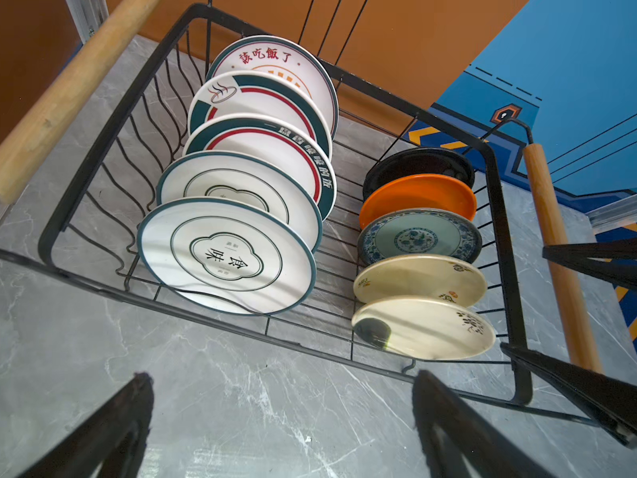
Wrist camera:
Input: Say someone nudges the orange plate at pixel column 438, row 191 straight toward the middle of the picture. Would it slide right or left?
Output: left
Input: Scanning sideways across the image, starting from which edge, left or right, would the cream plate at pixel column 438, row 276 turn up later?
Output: left
